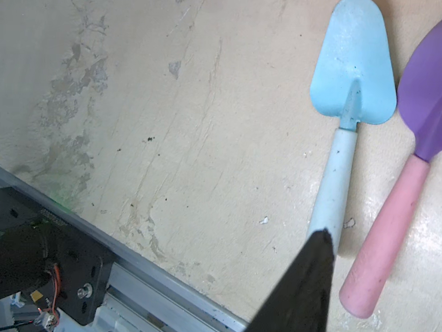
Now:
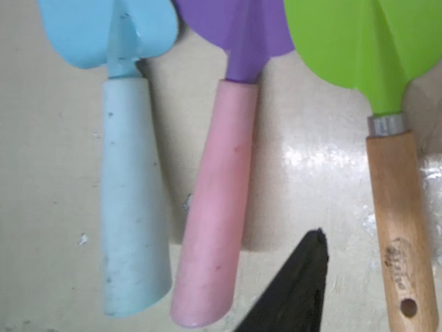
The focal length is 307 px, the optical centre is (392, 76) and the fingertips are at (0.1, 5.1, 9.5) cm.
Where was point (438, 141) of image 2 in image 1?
out of view
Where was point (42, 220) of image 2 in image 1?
[243, 197]
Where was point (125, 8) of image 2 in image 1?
[360, 87]
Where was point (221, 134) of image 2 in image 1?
[405, 190]
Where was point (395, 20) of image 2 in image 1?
out of view
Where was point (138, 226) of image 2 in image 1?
[333, 230]
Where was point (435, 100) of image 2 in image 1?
out of view
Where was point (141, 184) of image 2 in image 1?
[341, 203]
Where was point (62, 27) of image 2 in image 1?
[320, 86]
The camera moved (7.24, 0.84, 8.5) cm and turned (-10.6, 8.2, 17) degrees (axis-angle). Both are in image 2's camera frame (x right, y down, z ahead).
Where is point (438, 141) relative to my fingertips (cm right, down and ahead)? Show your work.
In image 1: out of view, so can't triangulate
Depth ≈ 14.9 cm
Right of the camera ≈ 2.2 cm
Down from the camera ≈ 2.9 cm
Offset = (right, down, depth) - fingertips = (2.2, 2.9, 14.9) - (0.1, 5.1, 9.5) = (2.1, -2.2, 5.4) cm
Between the fingers? no
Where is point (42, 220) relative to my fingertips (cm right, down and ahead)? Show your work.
In image 1: (243, 197)
Lens distortion: small
Corrected for the turn = (243, 197) rotated by (10.6, -8.2, -17) degrees = (233, 186)
Disparity in x = 233 - 42 = 191 px
Pixels from centre = 233 - 392 = -159 px
Depth = (focal length · move right - pixels from centre · move ahead) / disparity = (307 · 7.24 - (-159) · 8.5) / 191 = (2222.68 - (-1351.5)) / 191 = 3574.18 / 191 = 18.7 cm
Right of the camera ≈ -21.4 cm
Down from the camera ≈ 8.3 cm
Offset = (right, down, depth) - fingertips = (-21.4, 8.3, 18.7) - (0.1, 5.1, 9.5) = (-21.5, 3.2, 9.2) cm
Between the fingers? no
